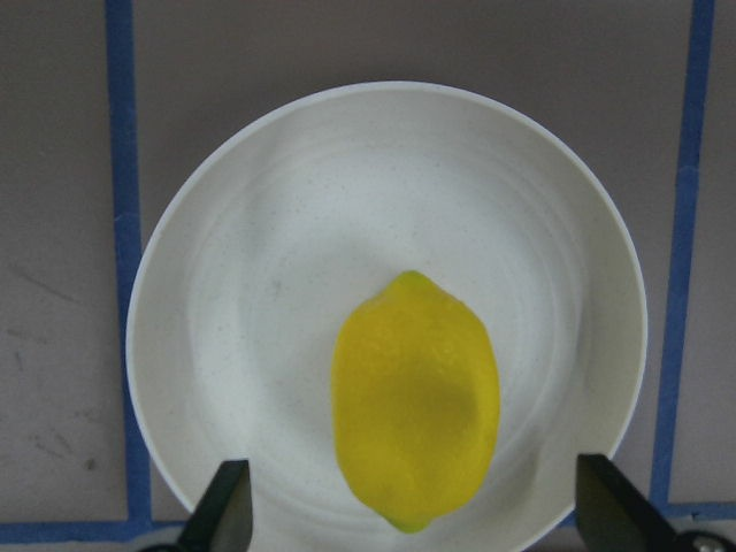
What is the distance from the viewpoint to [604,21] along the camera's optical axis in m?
0.214

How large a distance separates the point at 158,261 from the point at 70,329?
0.058m

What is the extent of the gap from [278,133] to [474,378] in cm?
10.8

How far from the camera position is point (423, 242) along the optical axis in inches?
8.64

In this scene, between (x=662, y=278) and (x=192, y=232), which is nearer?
(x=192, y=232)

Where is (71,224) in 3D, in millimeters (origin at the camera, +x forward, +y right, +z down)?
(209, -117, -20)

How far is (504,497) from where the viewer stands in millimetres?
231

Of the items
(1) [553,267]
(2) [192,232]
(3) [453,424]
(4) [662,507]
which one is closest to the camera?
(3) [453,424]

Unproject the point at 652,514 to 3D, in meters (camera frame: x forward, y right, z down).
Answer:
(0.112, 0.060, 0.050)

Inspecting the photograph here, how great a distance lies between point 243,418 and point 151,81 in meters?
0.138

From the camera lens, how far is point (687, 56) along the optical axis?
0.219 m

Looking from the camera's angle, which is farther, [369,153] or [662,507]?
[662,507]

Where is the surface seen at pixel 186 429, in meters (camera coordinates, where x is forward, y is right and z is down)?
(0.211, -0.072, 0.061)

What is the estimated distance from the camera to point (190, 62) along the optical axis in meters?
0.204

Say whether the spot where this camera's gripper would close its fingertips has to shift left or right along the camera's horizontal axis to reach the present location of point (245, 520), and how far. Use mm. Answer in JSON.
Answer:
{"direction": "left", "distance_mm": 44}

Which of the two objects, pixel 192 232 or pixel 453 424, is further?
pixel 192 232

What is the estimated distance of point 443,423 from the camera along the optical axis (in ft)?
0.550

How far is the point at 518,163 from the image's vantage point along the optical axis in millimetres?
208

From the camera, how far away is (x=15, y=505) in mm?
224

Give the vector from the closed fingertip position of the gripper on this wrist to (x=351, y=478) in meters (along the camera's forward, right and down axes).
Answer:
(0.021, -0.018, 0.011)

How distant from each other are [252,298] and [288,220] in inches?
1.37

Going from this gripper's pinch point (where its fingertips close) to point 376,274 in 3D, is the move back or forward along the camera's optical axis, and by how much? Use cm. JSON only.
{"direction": "forward", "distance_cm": 6.0}

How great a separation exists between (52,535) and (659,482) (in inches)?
10.76

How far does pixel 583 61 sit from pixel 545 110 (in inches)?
0.97

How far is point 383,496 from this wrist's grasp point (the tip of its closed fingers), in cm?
2.2

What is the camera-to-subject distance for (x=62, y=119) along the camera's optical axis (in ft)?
0.665

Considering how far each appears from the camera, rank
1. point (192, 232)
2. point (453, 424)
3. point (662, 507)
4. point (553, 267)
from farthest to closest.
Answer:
point (662, 507) → point (553, 267) → point (192, 232) → point (453, 424)
